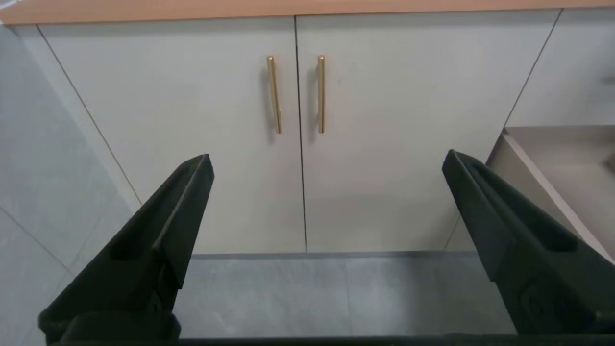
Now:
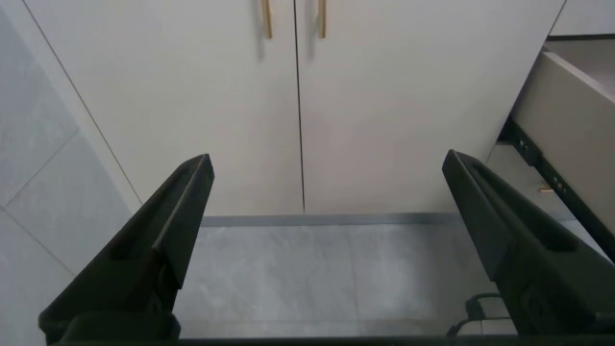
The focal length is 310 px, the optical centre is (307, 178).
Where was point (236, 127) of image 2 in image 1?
[249, 189]
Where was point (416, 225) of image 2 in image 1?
[405, 258]
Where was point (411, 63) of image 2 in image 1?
[395, 144]
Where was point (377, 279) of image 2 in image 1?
[368, 308]
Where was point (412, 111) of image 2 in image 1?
[397, 177]
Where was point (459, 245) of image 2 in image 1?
[441, 277]
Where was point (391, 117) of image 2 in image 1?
[379, 181]
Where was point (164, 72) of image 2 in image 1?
[191, 151]
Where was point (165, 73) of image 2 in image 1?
[191, 152]
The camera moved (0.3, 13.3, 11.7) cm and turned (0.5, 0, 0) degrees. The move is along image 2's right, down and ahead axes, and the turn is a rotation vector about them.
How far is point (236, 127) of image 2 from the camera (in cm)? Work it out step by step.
In image 1: (249, 189)
Lens distortion: small
Without the rotation = (249, 189) rotated by (-0.5, 0, 0) degrees = (249, 192)
Shift in y = 192 − 127 = 65 px
Pixels from centre = 192 − 178 = 14 px
Depth = (focal length × move down − pixels from centre × move ahead) ÷ shift = (310 × 13.3 − 14 × 11.7) ÷ 65 = (4123 − 163.8) ÷ 65 = 3959.2 ÷ 65 = 60.9 cm
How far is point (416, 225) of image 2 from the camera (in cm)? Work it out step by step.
In image 1: (405, 258)
Lens distortion: small
Without the rotation = (405, 258) rotated by (-0.5, 0, 0) degrees = (405, 261)
Shift in y = 261 − 225 = 36 px
Pixels from centre = 261 − 178 = 83 px
Depth = (focal length × move down − pixels from centre × move ahead) ÷ shift = (310 × 13.3 − 83 × 11.7) ÷ 36 = (4123 − 971.1) ÷ 36 = 3151.9 ÷ 36 = 87.6 cm
